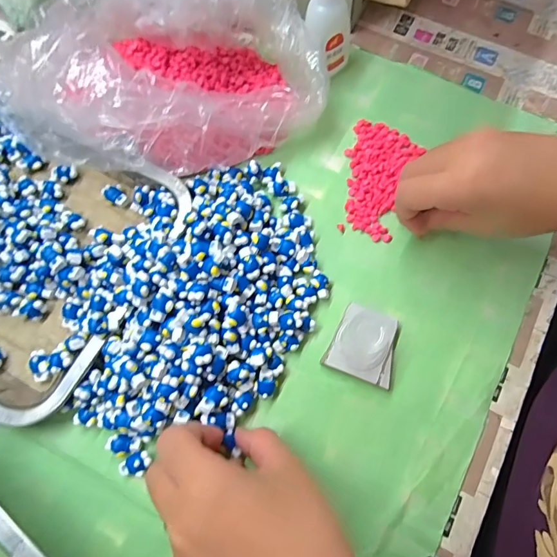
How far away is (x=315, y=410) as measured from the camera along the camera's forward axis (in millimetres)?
266

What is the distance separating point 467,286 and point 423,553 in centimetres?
18.6

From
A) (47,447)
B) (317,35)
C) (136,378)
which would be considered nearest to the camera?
(136,378)

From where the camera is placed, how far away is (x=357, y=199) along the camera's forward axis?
31.7cm

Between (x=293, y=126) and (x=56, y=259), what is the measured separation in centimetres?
20.5

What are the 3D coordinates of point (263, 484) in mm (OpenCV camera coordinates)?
(-7, 106, 193)

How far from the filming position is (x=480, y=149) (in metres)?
0.233

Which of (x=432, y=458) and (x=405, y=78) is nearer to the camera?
(x=432, y=458)

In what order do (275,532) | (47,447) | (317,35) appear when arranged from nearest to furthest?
(275,532)
(47,447)
(317,35)

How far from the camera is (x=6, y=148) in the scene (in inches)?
13.69

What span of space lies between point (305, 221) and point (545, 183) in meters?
0.164

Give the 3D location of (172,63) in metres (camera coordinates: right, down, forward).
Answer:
(-0.091, -0.185, 0.355)

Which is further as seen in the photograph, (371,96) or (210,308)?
(371,96)

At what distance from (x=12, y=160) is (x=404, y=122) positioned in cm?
33.8

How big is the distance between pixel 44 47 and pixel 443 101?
1.027ft

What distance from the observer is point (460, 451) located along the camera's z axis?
9.84 inches

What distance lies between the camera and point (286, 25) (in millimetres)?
323

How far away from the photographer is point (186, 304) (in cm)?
26.1

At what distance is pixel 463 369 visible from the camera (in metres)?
0.267

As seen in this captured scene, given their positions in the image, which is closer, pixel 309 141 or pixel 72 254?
pixel 72 254

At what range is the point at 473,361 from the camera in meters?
0.268

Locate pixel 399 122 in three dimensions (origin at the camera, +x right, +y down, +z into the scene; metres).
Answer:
(0.109, -0.137, 0.345)

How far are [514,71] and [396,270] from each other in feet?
0.756
